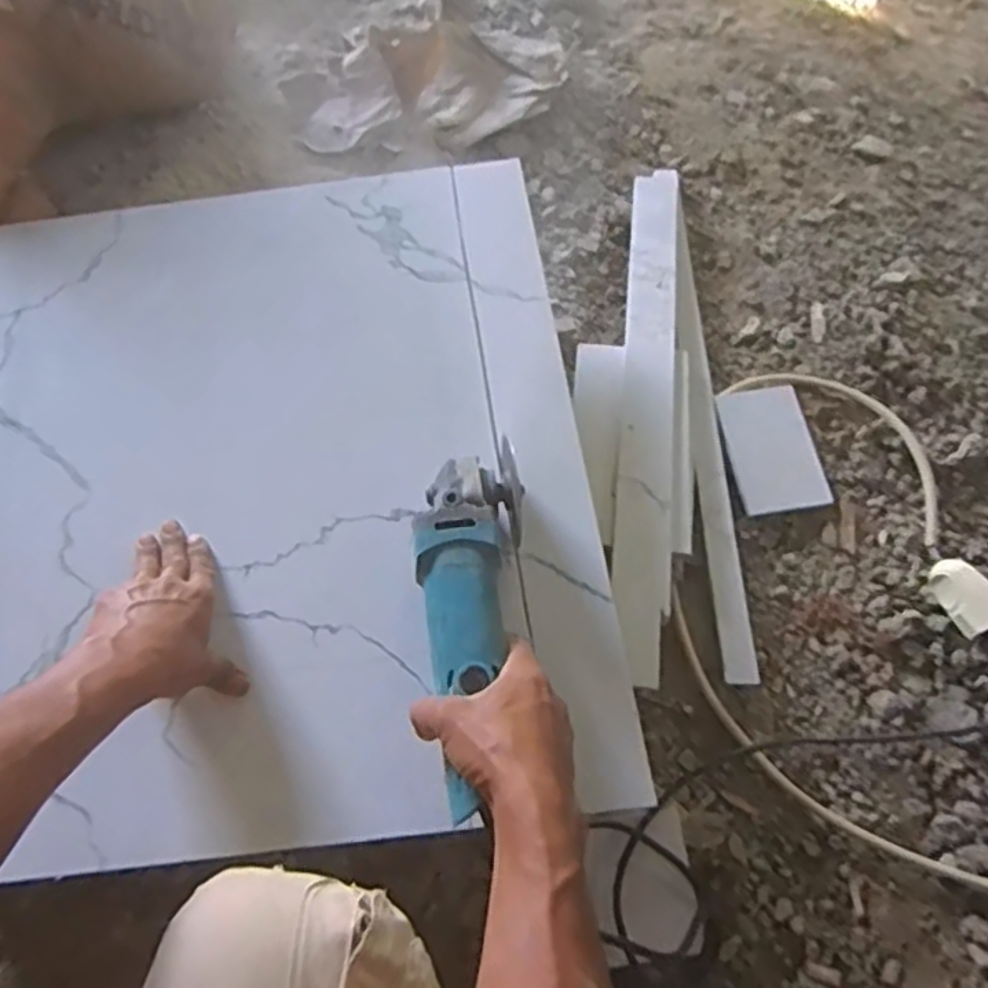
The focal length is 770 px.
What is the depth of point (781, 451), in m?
0.76
